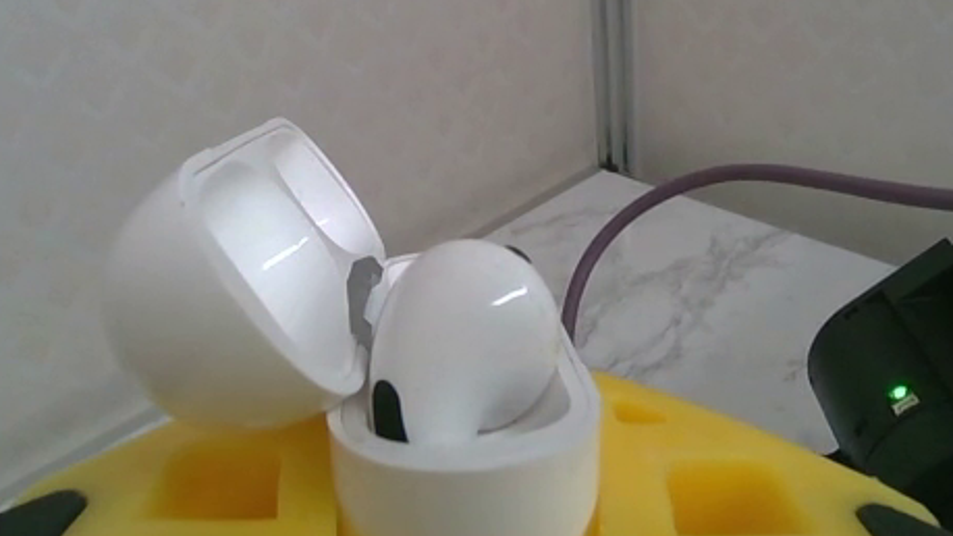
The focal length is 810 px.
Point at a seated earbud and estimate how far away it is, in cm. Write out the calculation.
Pixel: (464, 352)
Endpoints: (372, 342), (559, 342)
Size in pixels = 559 - 372 = 187 px
True size: about 1.6 cm
Depth = focal length * true size / size in pixels = 810 * 1.6 / 187 = 6.9 cm
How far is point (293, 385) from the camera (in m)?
0.063
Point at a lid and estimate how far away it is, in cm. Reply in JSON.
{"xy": [229, 266], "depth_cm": 6.2}
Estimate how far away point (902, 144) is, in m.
0.756
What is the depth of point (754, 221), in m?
0.824
